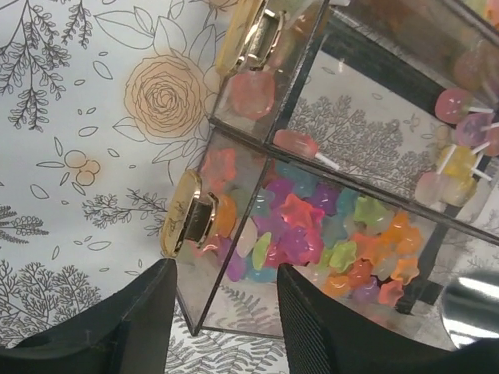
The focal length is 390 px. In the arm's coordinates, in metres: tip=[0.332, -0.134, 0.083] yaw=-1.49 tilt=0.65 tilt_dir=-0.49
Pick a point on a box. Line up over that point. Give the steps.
Box: at (382, 217)
Spot straight below the gripper: (216, 261)
Error right in the picture ≈ 0.132 m
Error up in the picture ≈ -0.015 m (measured parallel to the ground, though from here the point appears above the landing spot)
Picture right, in the arm's axes = (cos(yaw), sin(yaw)) = (cos(-1.49), sin(-1.49)) = (0.081, -0.997)
Picture up, in the arm's axes = (-sin(yaw), cos(yaw)) = (0.997, 0.081)
Move = error right × picture right + error up × picture up = 0.132 × (0.081, -0.997) + (-0.015) × (0.997, 0.081) = (-0.004, -0.133) m
Goal = tip + move = (0.332, -0.134) + (-0.004, -0.133) = (0.328, -0.267) m
Distance to move = √((-0.004)² + (-0.133)²) = 0.133 m
Lined up before moving (within 0.02 m)? 0.133 ≥ 0.02, so no
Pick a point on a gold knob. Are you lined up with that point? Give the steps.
Gold knob: at (191, 213)
Spot straight below the gripper: (216, 261)
Error right in the picture ≈ -0.003 m
Error up in the picture ≈ 0.012 m
Picture right, in the arm's axes = (cos(yaw), sin(yaw)) = (cos(-1.49), sin(-1.49)) = (0.081, -0.997)
Picture up, in the arm's axes = (-sin(yaw), cos(yaw)) = (0.997, 0.081)
Move = error right × picture right + error up × picture up = -0.003 × (0.081, -0.997) + 0.012 × (0.997, 0.081) = (0.012, 0.004) m
Goal = tip + move = (0.332, -0.134) + (0.012, 0.004) = (0.344, -0.130) m
Distance to move = √(0.012² + 0.004²) = 0.013 m
Lined up (within 0.02 m)? 0.013 < 0.02, so yes
